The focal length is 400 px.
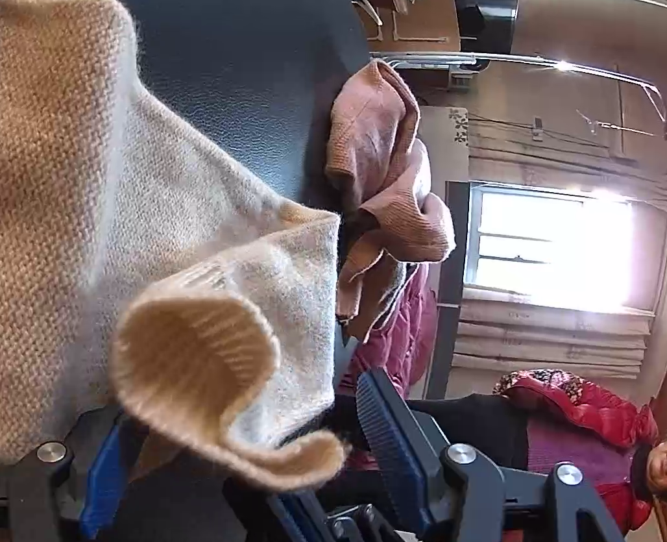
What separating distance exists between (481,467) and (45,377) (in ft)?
0.318

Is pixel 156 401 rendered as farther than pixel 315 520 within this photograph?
No

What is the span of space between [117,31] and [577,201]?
10.383 feet

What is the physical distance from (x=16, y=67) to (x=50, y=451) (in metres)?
0.086

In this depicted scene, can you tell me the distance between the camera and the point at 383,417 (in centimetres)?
9.6

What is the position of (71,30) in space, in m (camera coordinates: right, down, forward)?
(-0.055, -0.054, 0.061)

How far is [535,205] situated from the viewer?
2666 millimetres

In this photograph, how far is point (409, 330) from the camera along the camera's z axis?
55.53 inches

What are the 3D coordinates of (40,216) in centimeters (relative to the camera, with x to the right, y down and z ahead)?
(-6.0, -1.1, 6.5)

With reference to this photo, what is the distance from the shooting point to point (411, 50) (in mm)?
1740

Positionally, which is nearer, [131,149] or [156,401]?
[156,401]

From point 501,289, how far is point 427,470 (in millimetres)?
3054

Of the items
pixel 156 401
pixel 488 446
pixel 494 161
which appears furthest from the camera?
pixel 494 161

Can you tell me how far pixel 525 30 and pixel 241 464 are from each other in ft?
9.245

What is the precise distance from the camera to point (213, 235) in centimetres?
15.8

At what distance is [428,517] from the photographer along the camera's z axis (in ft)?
0.218

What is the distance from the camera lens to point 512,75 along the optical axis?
242.8 centimetres

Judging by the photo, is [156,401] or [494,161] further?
[494,161]

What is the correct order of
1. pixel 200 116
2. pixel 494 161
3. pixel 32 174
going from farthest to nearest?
pixel 494 161 → pixel 200 116 → pixel 32 174

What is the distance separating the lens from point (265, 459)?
8.8cm

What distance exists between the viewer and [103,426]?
3.04 inches

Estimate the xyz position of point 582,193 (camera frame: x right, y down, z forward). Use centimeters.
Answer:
(189.4, -54.4, 250.2)

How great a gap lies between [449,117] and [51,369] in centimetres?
287.9
